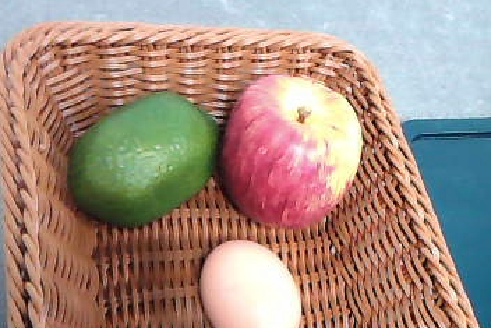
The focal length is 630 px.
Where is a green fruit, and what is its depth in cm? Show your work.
Location: (145, 158)
Opposite edges: (77, 201), (211, 117)
Size in pixels = √((211 − 77)² + (201 − 117)²) = 158 px
Physical size ≈ 7.7 cm
Depth = focal length × physical size / size in pixels = 630 × 7.7 / 158 = 30.7 cm
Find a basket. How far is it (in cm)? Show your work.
Location: (102, 296)
Opposite edges: (6, 254), (439, 231)
Size in pixels = √((439 − 6)² + (254 − 231)²) = 434 px
Physical size ≈ 19.9 cm
Depth = focal length × physical size / size in pixels = 630 × 19.9 / 434 = 28.9 cm
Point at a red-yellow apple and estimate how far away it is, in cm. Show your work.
Location: (290, 150)
Opposite edges: (273, 223), (309, 78)
Size in pixels = √((309 − 273)² + (223 − 78)²) = 149 px
Physical size ≈ 7.7 cm
Depth = focal length × physical size / size in pixels = 630 × 7.7 / 149 = 32.6 cm
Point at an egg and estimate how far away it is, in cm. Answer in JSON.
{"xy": [250, 297], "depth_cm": 28.3}
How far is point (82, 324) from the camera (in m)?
0.282
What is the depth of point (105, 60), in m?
0.327
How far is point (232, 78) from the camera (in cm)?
35.5
